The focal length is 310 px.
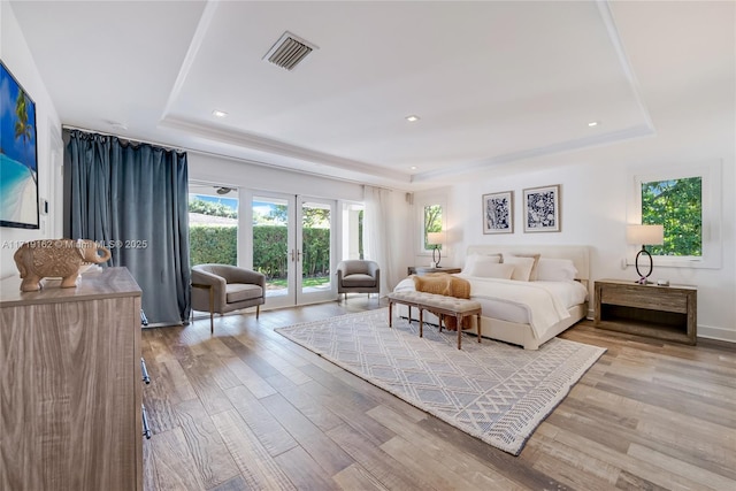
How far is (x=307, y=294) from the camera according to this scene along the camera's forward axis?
5.55 m

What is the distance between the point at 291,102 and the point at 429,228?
4501mm

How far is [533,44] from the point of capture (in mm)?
2014

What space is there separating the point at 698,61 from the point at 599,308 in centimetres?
296

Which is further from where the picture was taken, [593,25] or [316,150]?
[316,150]

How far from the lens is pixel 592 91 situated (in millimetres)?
2594

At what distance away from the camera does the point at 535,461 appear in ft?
5.21

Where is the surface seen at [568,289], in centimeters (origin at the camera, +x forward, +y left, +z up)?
(404, -260, -57)

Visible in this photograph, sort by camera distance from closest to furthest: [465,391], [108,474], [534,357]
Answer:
[108,474] → [465,391] → [534,357]

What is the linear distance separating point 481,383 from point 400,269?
4.38 m

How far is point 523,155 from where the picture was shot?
4.33 meters

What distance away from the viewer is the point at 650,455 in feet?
5.34

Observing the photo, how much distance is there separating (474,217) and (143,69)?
524 cm

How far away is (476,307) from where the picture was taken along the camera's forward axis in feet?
11.0

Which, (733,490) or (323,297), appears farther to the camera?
(323,297)

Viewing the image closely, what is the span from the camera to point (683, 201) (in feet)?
12.7

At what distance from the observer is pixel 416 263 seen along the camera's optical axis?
22.9 ft

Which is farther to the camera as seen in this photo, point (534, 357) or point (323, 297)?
point (323, 297)

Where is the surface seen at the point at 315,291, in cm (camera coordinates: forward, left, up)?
(567, 95, -84)

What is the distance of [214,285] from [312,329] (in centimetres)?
131

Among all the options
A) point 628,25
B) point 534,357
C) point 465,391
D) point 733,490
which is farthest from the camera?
point 534,357

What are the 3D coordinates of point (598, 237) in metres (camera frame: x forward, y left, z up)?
(4.49, -3.32, 0.12)

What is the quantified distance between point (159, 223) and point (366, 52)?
10.9ft
